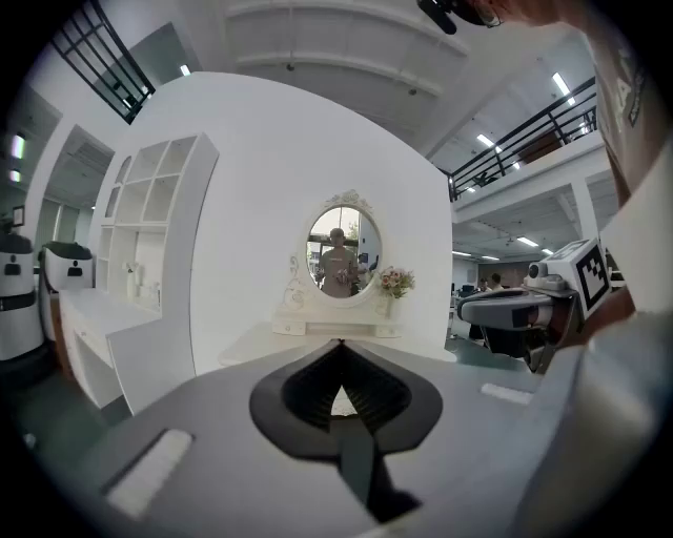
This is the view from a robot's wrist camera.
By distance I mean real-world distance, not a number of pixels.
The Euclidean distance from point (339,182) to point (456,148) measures 441 cm.
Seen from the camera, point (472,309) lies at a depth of 14 cm.
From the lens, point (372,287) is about 99 cm away.
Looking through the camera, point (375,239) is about 103 cm away.
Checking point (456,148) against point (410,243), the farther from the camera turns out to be point (456,148).
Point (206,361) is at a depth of 76 cm.
